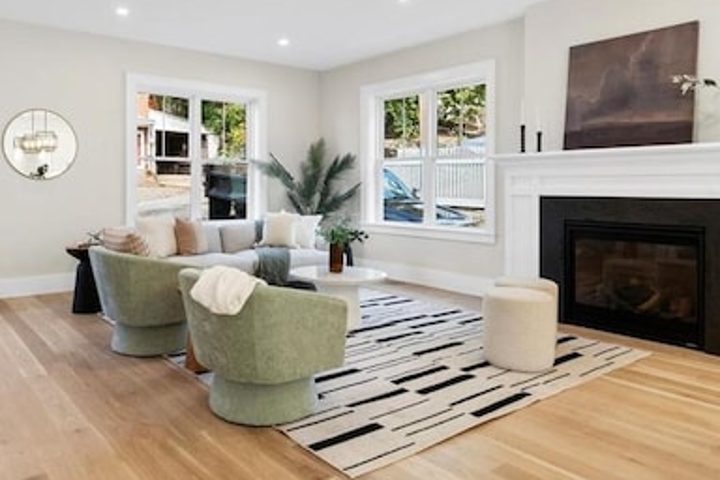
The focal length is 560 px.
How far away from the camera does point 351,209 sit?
7311 mm

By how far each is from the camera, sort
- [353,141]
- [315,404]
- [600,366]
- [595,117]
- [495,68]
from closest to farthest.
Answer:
[315,404]
[600,366]
[595,117]
[495,68]
[353,141]

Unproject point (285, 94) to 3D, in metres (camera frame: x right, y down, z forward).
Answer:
(-1.00, -1.95, 7.22)

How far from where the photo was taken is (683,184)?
427cm

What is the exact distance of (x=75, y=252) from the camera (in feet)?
15.7

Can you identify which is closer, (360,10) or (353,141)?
(360,10)

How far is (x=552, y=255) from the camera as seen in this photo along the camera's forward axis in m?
5.02

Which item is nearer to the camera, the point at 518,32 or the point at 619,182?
the point at 619,182

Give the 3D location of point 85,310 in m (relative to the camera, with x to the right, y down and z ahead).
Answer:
(-2.42, 0.62, 4.72)

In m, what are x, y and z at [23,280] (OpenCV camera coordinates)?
(-3.36, 0.41, 5.25)

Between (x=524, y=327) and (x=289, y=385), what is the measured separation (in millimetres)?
1598

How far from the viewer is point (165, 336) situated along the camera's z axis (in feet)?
12.0

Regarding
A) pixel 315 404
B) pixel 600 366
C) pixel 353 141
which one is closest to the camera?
pixel 315 404

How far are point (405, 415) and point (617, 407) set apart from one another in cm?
114

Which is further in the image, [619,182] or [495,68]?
[495,68]

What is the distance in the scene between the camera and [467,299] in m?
5.81

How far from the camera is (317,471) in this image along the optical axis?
7.74 ft

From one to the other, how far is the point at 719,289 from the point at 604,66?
6.03 ft

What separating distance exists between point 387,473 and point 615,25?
3.99m

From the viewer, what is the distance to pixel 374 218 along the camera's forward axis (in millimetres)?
7171

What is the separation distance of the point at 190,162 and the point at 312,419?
15.0 ft

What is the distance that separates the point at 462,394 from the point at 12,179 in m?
4.61

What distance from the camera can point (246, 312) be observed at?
2490 mm
